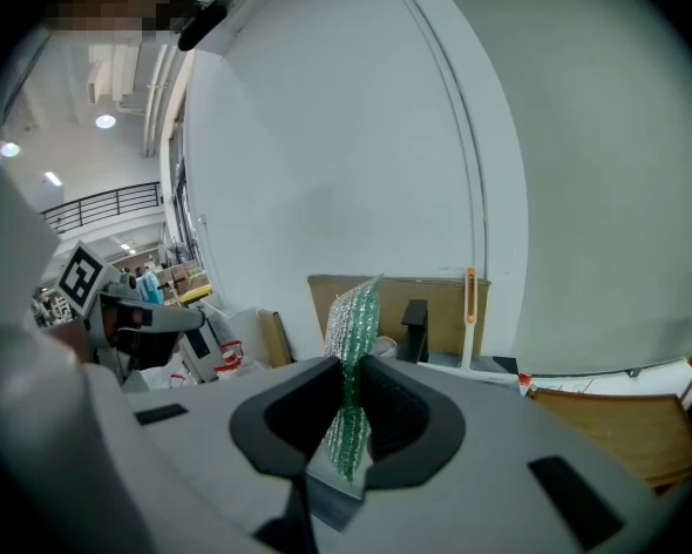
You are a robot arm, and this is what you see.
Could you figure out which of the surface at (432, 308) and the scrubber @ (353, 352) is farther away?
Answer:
the surface at (432, 308)
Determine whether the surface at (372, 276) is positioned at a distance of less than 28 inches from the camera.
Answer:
yes
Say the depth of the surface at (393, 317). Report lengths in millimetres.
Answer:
521 millimetres
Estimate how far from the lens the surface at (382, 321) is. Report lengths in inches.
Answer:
21.6 inches
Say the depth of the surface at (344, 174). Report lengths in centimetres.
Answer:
49.3 centimetres
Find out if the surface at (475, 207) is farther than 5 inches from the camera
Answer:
yes
